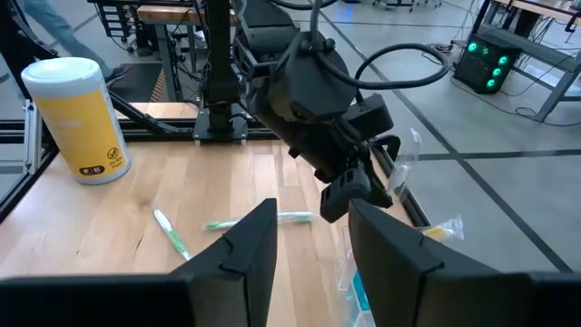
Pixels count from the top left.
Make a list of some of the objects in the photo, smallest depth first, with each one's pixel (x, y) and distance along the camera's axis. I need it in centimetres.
- yellow white canister: [71, 95]; 46.2 cm
- green toothbrush: [176, 241]; 47.5 cm
- green toothbrush: [299, 217]; 53.4 cm
- black computer tower: [486, 62]; 306.9 cm

